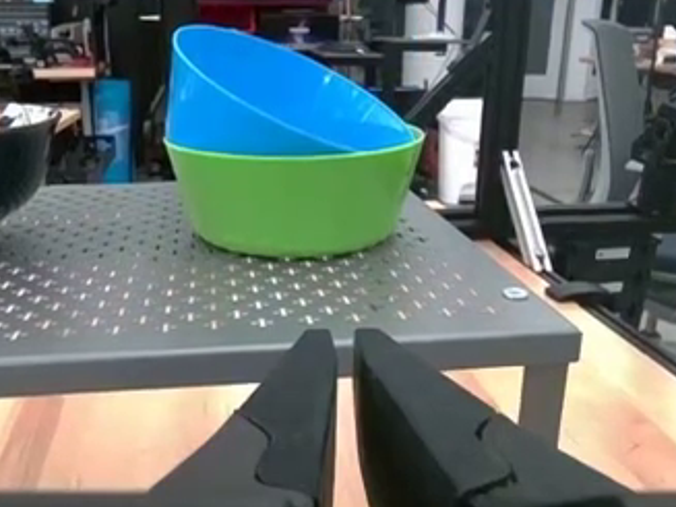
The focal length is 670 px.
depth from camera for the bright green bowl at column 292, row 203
The bright green bowl at column 292, row 203 sits about 27.1cm away.
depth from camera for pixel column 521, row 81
Pixel column 521, row 81 sits about 77.0cm away.
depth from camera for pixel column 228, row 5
Pixel column 228, row 5 sits about 398.1cm away.
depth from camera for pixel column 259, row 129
Pixel column 259, row 129 sits about 26.2cm away.
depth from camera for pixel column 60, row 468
Pixel column 60, row 468 sits about 38.6cm away.
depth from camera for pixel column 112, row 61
Pixel column 112, row 61 sits about 438.4cm away.
